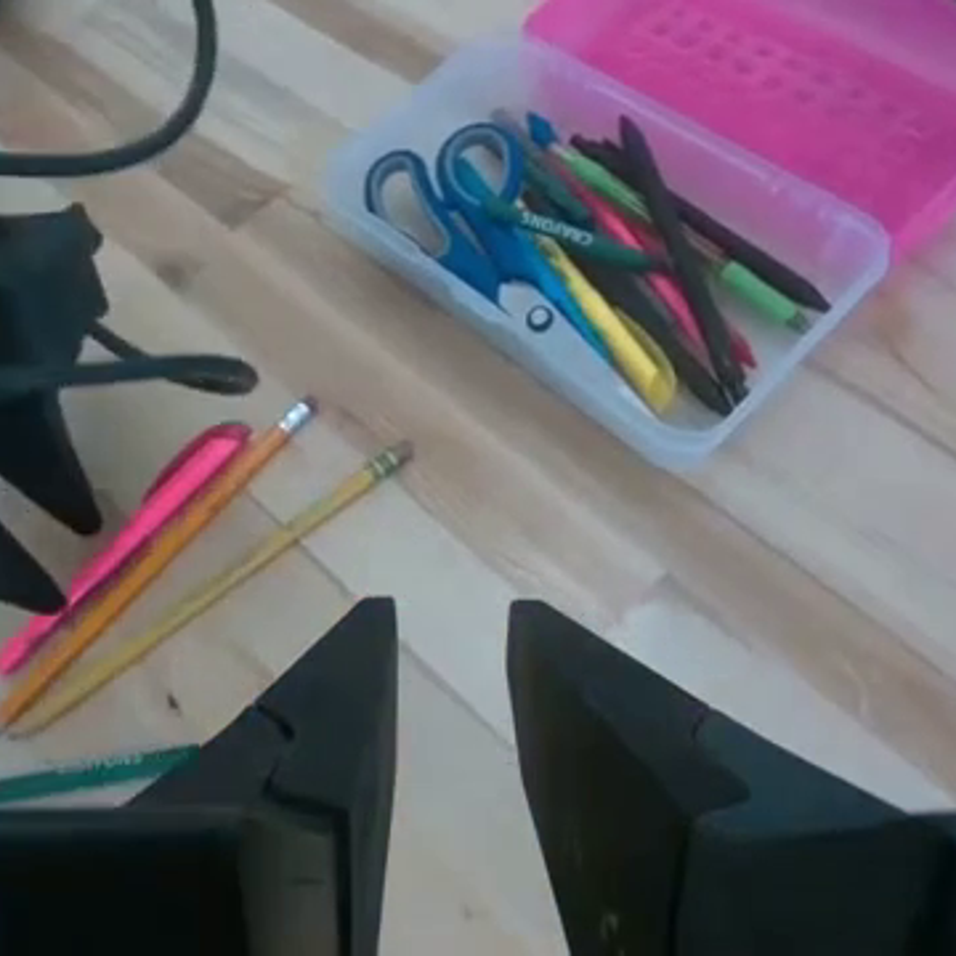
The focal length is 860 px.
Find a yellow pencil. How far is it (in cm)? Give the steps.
Pixel: (78, 689)
Endpoints: (12, 737), (411, 446)
Apparent span = √((411 - 12)² + (737 - 446)²) = 494 px
Physical span ≈ 19.3 cm
Distance from the camera = focal length × physical span / apparent span = 860 × 19.3 / 494 = 33.6 cm
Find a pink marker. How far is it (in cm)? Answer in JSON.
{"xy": [213, 450], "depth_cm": 36.6}
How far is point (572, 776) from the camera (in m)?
0.081
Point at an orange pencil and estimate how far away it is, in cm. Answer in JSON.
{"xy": [171, 543], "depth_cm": 35.3}
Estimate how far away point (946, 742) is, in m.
0.287
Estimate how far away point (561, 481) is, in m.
0.347
